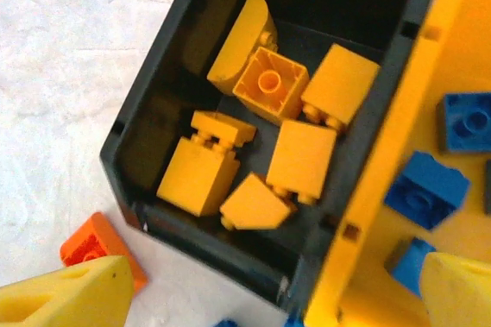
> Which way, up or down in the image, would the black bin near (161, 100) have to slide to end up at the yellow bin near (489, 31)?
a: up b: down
a
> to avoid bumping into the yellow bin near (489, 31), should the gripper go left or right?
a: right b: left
b
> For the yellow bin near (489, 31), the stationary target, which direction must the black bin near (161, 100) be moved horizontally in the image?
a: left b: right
b
